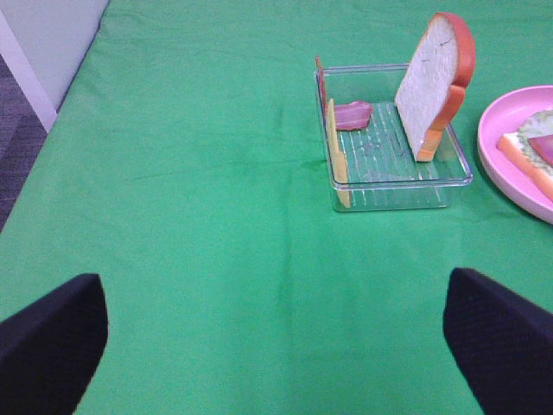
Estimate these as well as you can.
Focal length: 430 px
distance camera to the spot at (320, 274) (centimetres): 39.5
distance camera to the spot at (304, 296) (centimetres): 38.2
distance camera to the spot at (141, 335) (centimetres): 36.4
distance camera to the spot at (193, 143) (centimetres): 51.0
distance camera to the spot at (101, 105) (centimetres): 55.9
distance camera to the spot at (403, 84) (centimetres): 51.8
